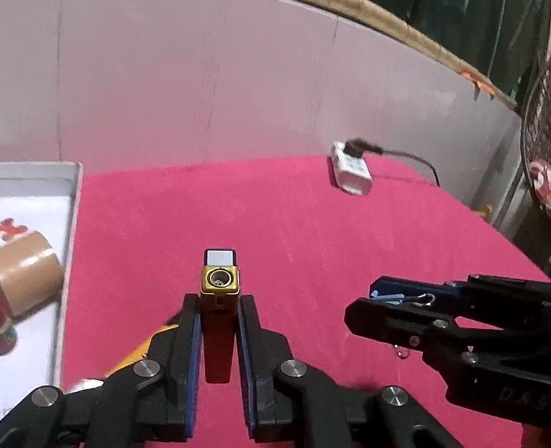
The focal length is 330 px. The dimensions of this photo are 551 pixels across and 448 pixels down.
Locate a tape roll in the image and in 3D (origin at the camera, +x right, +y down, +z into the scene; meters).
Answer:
(22, 268), at (-0.162, 0.030, 0.170)

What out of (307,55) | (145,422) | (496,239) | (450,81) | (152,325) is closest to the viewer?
(145,422)

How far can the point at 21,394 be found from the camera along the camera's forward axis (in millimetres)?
139

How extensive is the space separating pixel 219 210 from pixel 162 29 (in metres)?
0.221

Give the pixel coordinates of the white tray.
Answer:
(58, 301)

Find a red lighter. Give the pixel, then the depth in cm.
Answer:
(219,333), 11.4 cm

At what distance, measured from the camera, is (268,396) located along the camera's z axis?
73 mm

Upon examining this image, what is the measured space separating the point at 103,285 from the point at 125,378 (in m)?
0.193

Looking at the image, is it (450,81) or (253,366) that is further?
(450,81)

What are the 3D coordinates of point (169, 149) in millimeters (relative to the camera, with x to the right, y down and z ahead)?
(-135, -98, 409)

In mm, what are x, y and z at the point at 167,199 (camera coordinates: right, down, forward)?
(-120, -28, 358)

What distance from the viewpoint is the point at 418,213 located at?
48.9cm

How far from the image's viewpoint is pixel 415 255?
39.0 centimetres

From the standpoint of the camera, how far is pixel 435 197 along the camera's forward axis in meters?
0.563

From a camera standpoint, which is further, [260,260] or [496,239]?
[496,239]

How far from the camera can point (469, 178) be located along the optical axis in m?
1.178

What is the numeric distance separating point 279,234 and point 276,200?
7.0 cm

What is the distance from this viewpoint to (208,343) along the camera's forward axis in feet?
0.384

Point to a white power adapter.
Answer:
(351, 169)

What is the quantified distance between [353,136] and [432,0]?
519mm

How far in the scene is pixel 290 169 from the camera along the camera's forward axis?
502 millimetres
